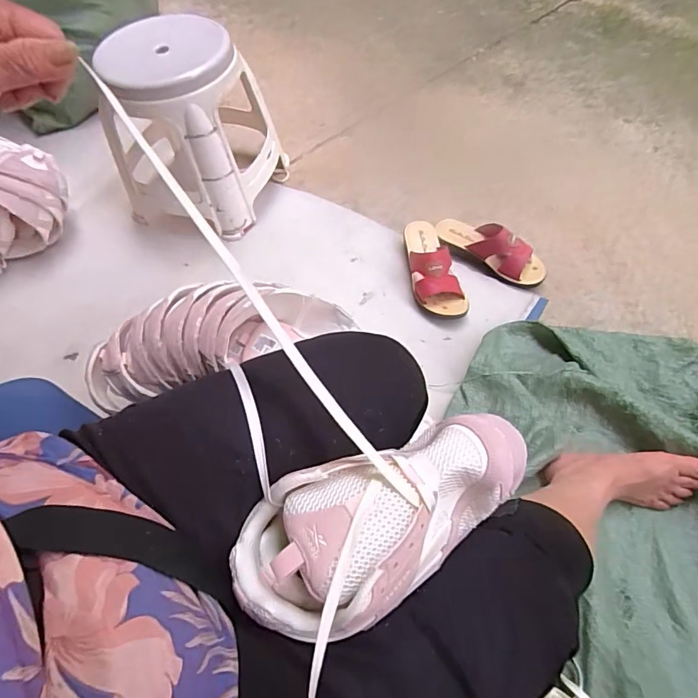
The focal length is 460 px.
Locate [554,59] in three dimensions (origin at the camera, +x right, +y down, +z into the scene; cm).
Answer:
(57.2, -80.5, 128.3)

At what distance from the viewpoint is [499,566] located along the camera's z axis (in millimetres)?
355

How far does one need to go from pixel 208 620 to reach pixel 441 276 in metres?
0.66

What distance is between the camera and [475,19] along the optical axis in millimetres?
1402

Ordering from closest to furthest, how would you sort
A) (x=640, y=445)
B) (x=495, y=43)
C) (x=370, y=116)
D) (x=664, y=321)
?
1. (x=640, y=445)
2. (x=664, y=321)
3. (x=370, y=116)
4. (x=495, y=43)

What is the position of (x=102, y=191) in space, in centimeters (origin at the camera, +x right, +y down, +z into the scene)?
(-57.3, -36.5, 107.2)

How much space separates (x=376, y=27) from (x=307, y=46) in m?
0.22

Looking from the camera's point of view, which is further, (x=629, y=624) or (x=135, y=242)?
(x=135, y=242)

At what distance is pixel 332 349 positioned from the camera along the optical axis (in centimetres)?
43.6

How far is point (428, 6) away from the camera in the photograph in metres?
1.45

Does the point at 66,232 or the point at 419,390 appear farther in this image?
the point at 66,232

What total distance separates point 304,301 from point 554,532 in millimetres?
367

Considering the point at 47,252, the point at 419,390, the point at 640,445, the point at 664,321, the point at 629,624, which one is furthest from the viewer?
the point at 47,252

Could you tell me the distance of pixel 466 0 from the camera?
58.75 inches

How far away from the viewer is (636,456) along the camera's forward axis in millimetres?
638

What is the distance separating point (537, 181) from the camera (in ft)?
3.34

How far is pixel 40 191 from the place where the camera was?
905 mm

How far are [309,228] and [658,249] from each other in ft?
2.33

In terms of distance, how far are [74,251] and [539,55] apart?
4.318ft

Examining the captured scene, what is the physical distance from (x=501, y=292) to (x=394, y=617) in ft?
2.21

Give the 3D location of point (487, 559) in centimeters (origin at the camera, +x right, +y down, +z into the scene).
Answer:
(10.8, 16.4, 35.8)

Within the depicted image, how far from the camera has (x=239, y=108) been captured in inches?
41.02

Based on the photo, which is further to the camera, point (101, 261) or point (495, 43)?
point (495, 43)
